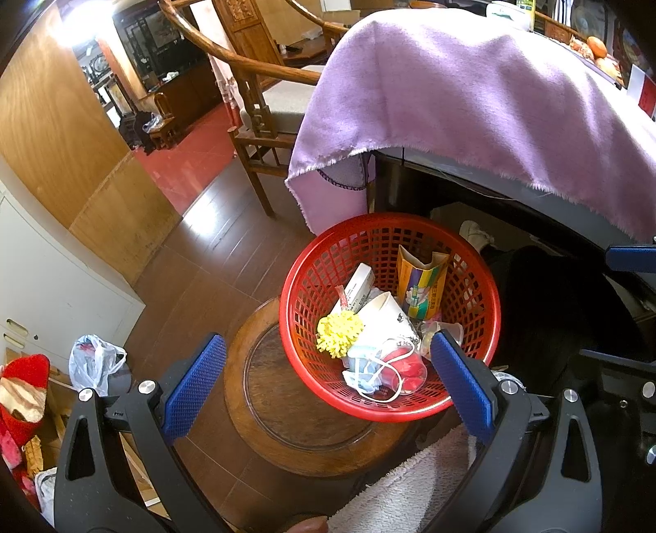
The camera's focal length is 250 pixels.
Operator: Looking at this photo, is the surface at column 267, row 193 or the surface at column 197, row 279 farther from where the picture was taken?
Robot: The surface at column 267, row 193.
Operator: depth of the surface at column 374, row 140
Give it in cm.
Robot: 17.0 centimeters.
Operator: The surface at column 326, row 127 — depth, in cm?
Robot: 16.1 centimeters.
